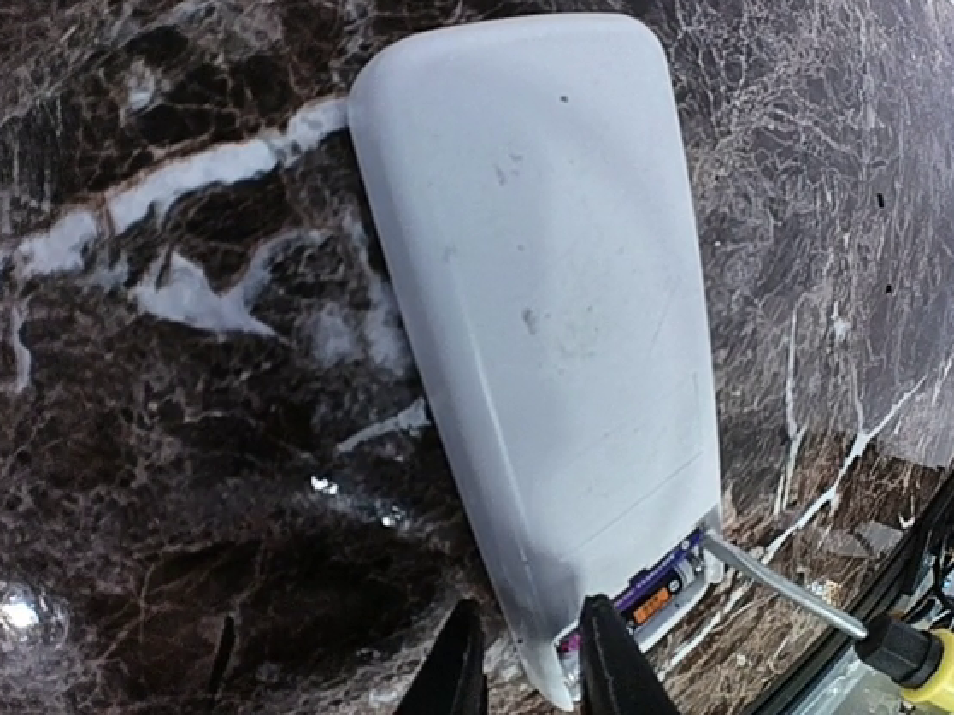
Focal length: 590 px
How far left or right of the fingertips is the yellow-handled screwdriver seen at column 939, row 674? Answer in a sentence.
The left/right gap between the gripper fingers and the yellow-handled screwdriver seen at column 939, row 674 measures 9.2 centimetres to the right.

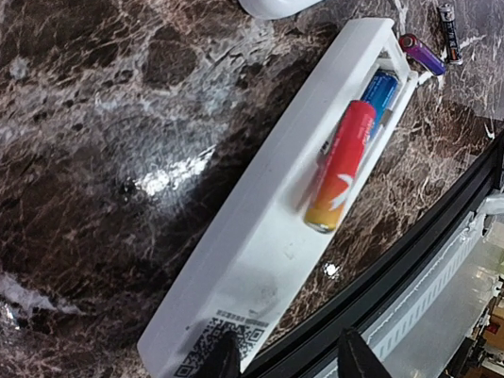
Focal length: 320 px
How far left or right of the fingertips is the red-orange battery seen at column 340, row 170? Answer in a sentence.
The left/right gap between the gripper fingers and the red-orange battery seen at column 340, row 170 measures 1.4 centimetres to the right.

